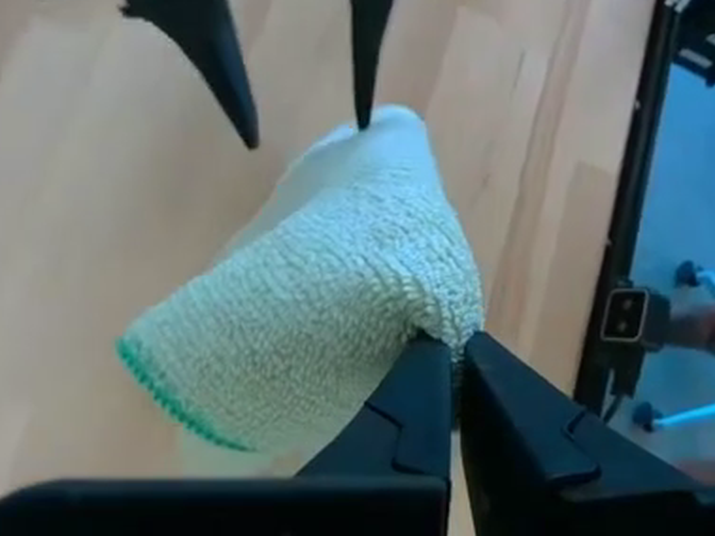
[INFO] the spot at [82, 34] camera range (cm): 42.5
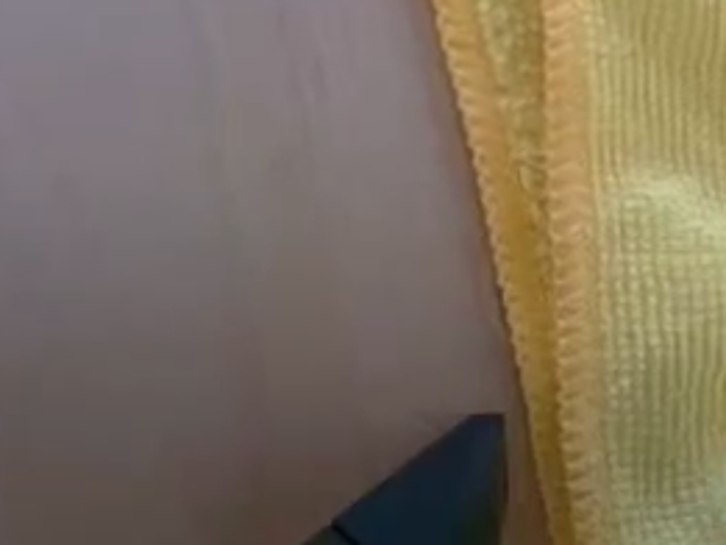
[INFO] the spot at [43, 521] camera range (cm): 9.9
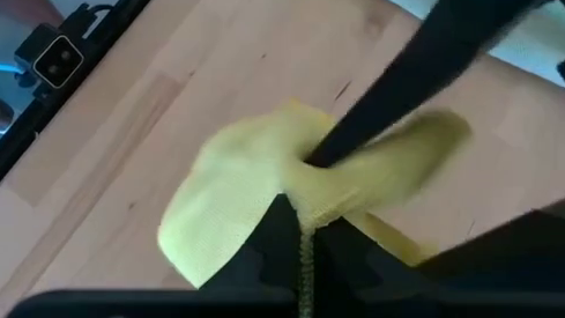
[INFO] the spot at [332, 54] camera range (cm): 39.3
